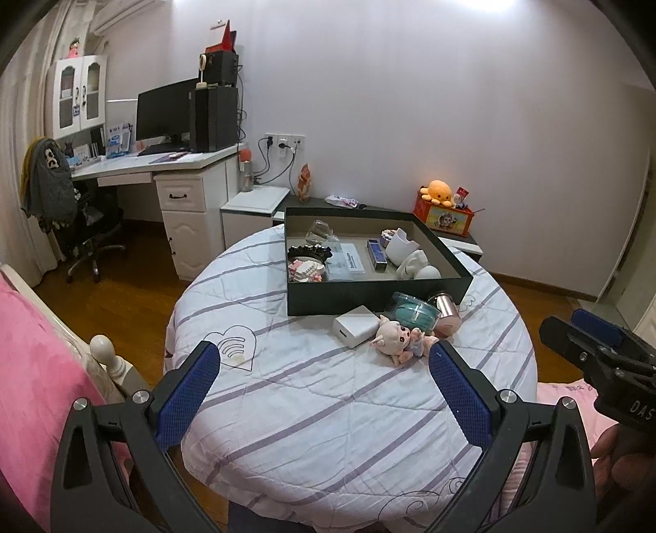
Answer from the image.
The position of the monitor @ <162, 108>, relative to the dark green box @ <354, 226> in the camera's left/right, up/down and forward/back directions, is 1051 millimetres left, 914 millimetres up and 590 millimetres forward.
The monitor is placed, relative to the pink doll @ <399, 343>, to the left in this shot.
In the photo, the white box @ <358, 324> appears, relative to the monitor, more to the right.
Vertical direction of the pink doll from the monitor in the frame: down
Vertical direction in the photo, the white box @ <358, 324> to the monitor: up.
